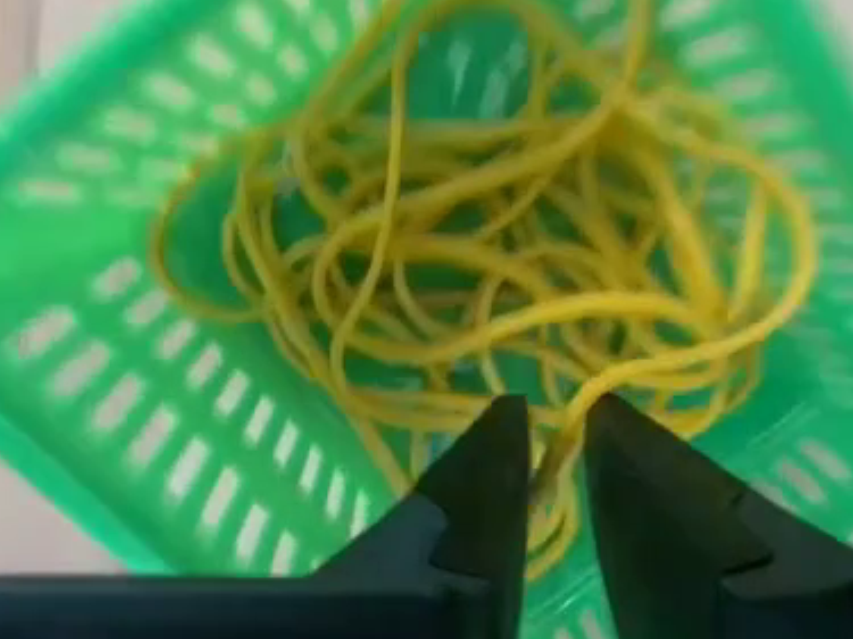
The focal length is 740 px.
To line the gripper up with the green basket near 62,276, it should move 0.08 m to the left and 0.02 m up.
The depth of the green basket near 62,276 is 0.11 m.
